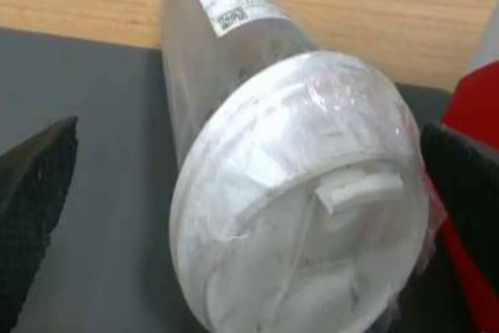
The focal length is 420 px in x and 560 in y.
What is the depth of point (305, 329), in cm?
13.8
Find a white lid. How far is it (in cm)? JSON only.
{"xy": [298, 225], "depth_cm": 11.6}
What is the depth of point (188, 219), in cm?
11.8
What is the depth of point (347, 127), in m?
0.111
